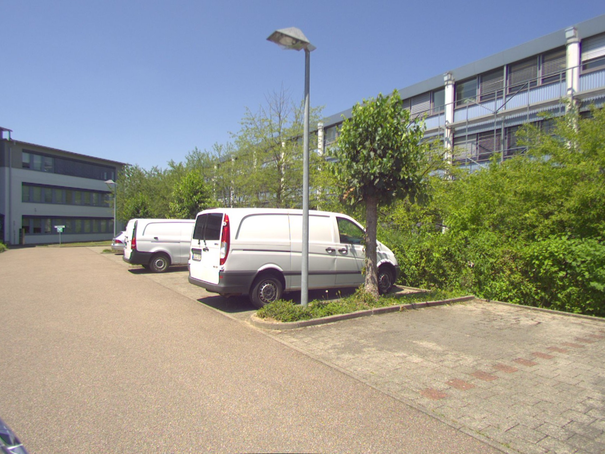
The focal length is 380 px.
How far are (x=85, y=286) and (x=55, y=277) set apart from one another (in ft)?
10.2

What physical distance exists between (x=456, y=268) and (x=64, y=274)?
500 inches

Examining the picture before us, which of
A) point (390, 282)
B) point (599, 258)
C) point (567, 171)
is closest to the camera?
point (599, 258)

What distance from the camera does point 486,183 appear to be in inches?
403

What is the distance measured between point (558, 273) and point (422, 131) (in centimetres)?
354

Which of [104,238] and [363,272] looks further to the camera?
[104,238]

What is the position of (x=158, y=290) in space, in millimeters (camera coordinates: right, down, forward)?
(-3592, 1542, 9233)

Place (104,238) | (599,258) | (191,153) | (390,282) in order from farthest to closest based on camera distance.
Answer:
(104,238), (191,153), (390,282), (599,258)

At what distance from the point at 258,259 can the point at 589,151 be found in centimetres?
694

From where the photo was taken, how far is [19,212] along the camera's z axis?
3581 cm

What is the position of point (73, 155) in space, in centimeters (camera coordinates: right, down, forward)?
(-2551, -775, 4078)

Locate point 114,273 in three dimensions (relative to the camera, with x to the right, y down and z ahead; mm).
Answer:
(-6659, 1608, 13054)

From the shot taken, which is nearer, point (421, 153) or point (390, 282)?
point (421, 153)

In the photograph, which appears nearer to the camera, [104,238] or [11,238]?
[11,238]

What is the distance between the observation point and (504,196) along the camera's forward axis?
8.85 metres

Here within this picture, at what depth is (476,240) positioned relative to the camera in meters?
9.02

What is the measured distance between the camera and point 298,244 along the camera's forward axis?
7.41 metres

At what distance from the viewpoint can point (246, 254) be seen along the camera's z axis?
6.71m

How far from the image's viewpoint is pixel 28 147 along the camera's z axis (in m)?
36.6

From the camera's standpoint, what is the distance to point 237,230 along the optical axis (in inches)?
263

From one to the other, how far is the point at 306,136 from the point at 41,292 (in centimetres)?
768

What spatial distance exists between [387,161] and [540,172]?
13.3ft

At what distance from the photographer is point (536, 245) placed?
7798mm
